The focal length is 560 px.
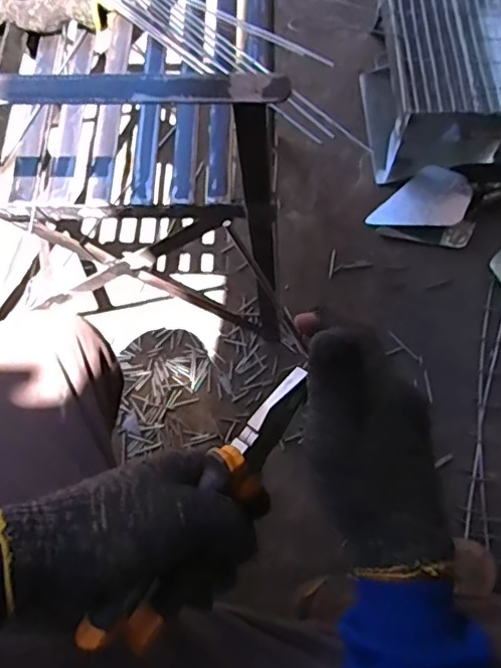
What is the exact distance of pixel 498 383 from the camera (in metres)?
0.90

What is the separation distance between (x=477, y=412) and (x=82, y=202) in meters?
0.67

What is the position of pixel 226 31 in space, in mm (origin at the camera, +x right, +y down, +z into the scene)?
(-26, -328, 597)

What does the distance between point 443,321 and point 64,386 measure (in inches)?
25.64

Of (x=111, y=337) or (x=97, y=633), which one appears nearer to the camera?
(x=97, y=633)

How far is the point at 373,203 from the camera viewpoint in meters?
1.00

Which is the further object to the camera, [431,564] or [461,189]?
[461,189]

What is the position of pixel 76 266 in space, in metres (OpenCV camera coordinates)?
(-0.303, -0.119, 0.978)

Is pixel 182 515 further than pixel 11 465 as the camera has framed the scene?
No

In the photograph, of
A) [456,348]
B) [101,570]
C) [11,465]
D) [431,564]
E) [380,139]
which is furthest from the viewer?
[380,139]

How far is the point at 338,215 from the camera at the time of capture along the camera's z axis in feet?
3.27

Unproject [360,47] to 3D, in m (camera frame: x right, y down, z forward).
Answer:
(0.220, -0.571, 1.101)

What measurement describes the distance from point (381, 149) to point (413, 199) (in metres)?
0.14

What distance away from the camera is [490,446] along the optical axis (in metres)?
0.88

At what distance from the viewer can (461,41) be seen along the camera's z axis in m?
0.94

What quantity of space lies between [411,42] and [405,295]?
1.369 ft

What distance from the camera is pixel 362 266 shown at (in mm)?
962

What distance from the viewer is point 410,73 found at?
88.7cm

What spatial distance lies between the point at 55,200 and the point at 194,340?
1.374 ft

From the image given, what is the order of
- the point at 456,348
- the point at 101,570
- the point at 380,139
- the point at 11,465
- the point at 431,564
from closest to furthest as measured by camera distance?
the point at 101,570
the point at 431,564
the point at 11,465
the point at 456,348
the point at 380,139

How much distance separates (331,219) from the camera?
994mm

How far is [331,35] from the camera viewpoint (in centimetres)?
110.5

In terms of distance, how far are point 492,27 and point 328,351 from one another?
0.92m
